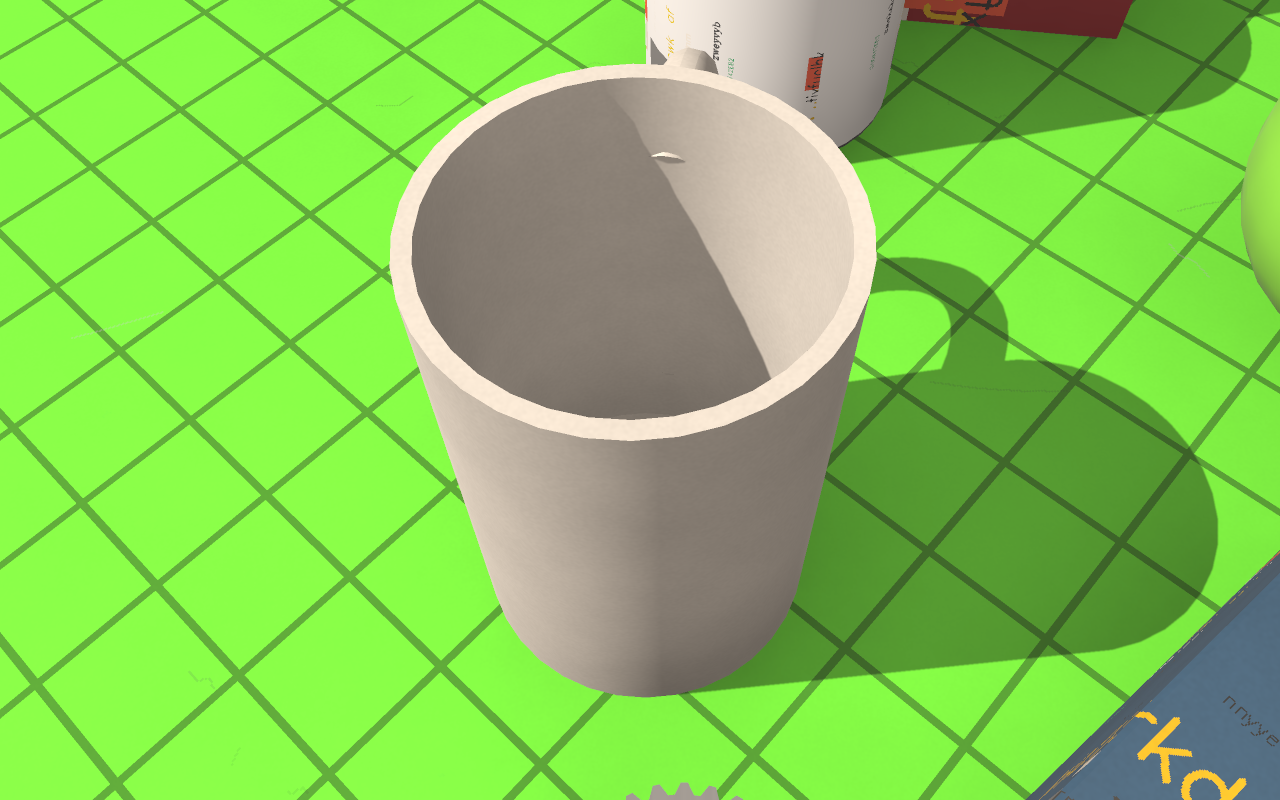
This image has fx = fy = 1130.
The mug at (636, 312) lies at roughly 223 mm from the camera.
In camera coordinates, point (474, 259) has a depth of 185 mm.
Point (773, 181) is farther from the camera than point (1277, 788) by 51 mm.
Relative to the camera, point (94, 546) sits at a depth of 246 mm.
From point (970, 763) to the mug at (636, 312) it is 109 mm.
